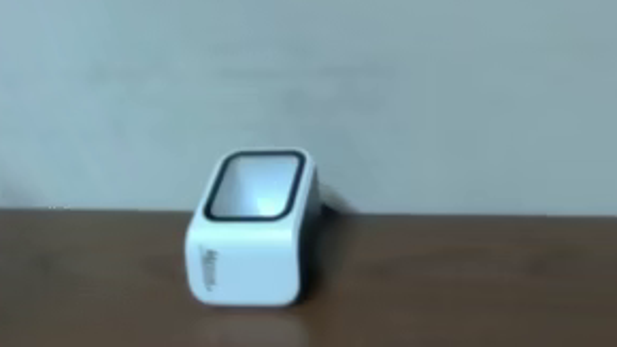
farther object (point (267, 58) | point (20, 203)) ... point (20, 203)
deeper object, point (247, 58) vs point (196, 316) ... point (247, 58)
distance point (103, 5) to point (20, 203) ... 250 millimeters
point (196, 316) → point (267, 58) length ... 236 millimeters
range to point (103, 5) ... 660 millimeters
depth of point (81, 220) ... 737 millimeters
